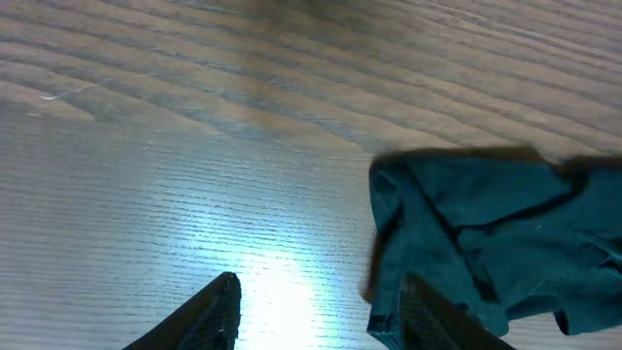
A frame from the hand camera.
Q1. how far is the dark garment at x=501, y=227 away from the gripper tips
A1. Roughly 199 millimeters

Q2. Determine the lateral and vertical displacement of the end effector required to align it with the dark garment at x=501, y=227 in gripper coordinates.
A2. Right 142 millimeters, down 66 millimeters

